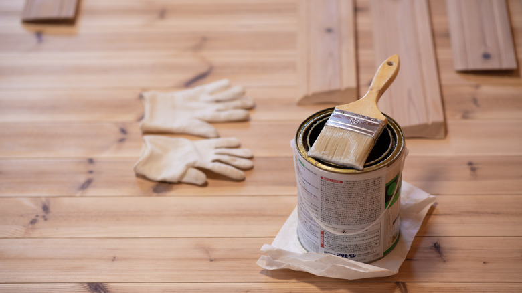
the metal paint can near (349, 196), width 13.0 cm
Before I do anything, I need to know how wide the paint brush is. 6.6 cm
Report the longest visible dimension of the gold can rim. 13.9 cm
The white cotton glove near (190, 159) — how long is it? 18.3 cm
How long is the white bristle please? 7.1 cm
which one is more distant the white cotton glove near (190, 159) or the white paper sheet the white cotton glove
